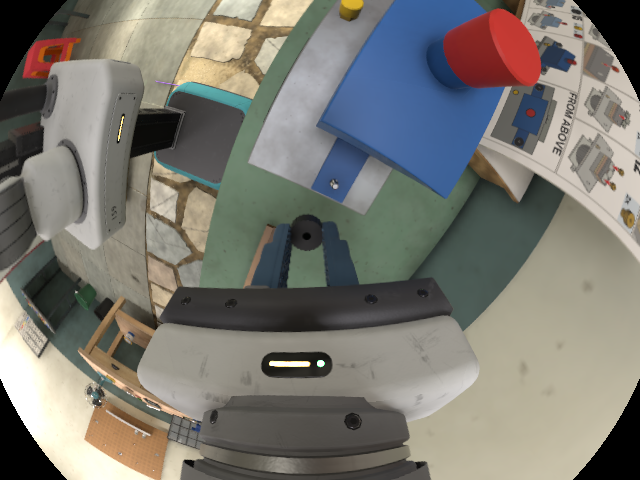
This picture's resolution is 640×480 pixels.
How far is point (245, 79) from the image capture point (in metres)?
0.81

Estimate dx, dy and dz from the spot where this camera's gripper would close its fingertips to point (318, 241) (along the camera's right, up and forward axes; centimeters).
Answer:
(0.9, -0.6, -0.3)

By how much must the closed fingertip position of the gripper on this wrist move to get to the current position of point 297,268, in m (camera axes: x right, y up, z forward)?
(-0.028, -0.054, 0.194)

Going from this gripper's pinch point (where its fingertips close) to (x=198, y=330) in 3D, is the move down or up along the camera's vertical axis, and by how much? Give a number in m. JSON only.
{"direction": "down", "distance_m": 0.035}

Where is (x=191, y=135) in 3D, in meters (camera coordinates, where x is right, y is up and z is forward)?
(-0.551, 0.448, 0.707)

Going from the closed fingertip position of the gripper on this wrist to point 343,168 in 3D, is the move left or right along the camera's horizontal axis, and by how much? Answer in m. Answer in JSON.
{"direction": "right", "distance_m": 0.031}

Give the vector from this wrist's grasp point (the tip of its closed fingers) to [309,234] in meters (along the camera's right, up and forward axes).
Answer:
(0.002, 0.000, 0.003)

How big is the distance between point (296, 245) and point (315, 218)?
25mm

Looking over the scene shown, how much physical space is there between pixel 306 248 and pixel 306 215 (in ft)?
0.08

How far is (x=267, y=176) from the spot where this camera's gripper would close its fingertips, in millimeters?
155

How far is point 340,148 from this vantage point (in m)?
0.17

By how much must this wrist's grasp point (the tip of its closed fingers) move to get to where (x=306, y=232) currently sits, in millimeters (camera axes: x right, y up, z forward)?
(-1, 1, 7)

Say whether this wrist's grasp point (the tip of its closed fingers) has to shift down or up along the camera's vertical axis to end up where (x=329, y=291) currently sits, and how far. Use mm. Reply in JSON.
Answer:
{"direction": "down", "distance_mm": 24}

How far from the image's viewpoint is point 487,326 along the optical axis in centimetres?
19.7

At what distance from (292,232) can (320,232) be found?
2.1cm

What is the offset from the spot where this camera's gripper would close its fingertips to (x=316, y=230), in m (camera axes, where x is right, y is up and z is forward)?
(0.008, 0.002, -0.007)

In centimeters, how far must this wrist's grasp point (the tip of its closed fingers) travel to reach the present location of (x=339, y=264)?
6.0

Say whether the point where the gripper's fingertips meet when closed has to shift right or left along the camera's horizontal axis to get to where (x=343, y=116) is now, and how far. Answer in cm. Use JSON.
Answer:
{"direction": "right", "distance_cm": 2.0}

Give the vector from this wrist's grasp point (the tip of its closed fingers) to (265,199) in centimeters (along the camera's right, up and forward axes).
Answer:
(-6.9, 5.4, 13.1)

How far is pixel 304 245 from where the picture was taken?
16.2 centimetres
